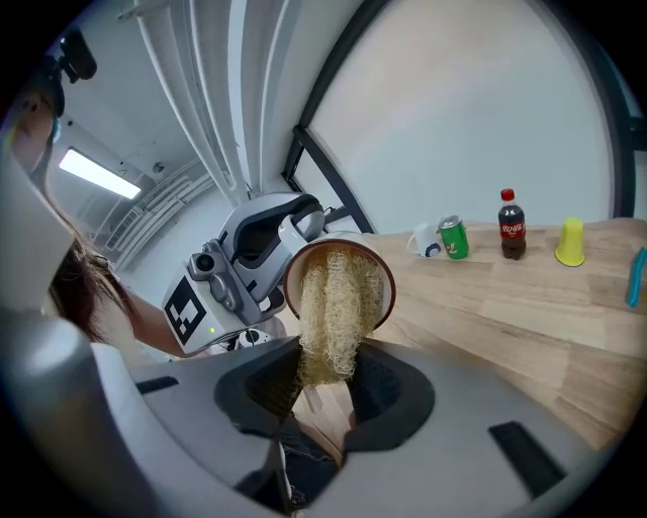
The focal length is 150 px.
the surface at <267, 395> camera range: 6.1 cm
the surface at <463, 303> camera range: 25.0 cm
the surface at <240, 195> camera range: 209.2 cm
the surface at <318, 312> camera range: 10.2 cm
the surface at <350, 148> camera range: 96.4 cm
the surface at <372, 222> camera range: 135.8 cm
